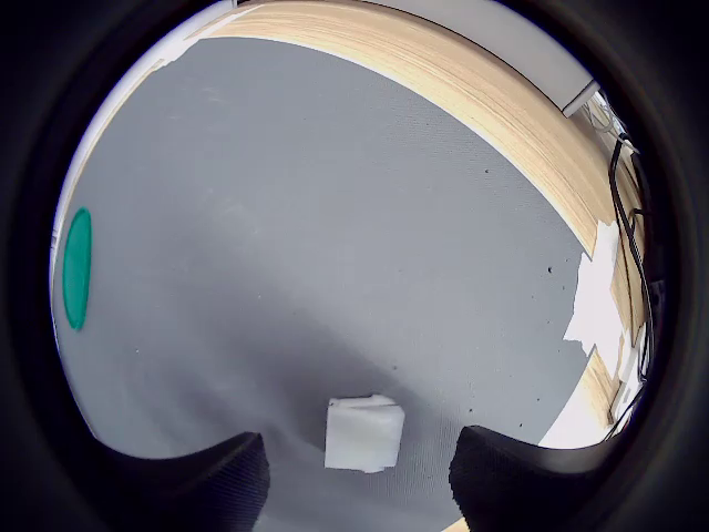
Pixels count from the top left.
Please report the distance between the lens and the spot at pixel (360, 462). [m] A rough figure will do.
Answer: Approx. 0.09 m
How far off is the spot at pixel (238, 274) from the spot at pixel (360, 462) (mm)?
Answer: Approx. 78 mm
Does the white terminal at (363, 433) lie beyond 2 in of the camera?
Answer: Yes
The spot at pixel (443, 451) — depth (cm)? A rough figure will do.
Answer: Approx. 10 cm
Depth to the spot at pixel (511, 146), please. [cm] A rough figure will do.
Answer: Approx. 11 cm
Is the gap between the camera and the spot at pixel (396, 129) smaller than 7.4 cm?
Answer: No
